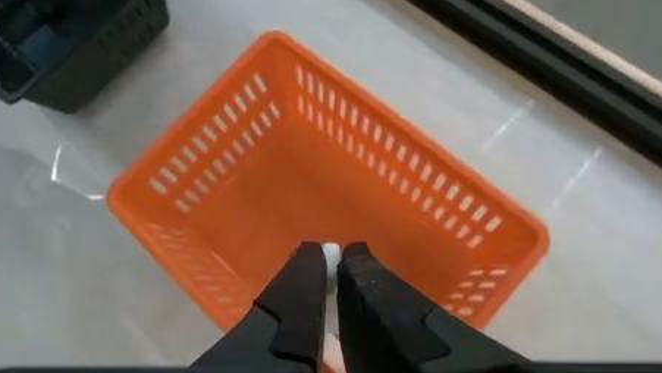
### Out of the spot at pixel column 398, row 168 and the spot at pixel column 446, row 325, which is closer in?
That's the spot at pixel column 446, row 325.

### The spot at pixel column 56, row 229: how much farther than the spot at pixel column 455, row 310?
The spot at pixel column 56, row 229 is 5.6 cm farther back.

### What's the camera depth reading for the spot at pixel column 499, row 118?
That's 26.5 cm.

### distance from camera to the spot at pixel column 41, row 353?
Depth: 24.1 cm.

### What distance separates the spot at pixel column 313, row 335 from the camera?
I'd estimate 6.6 cm.

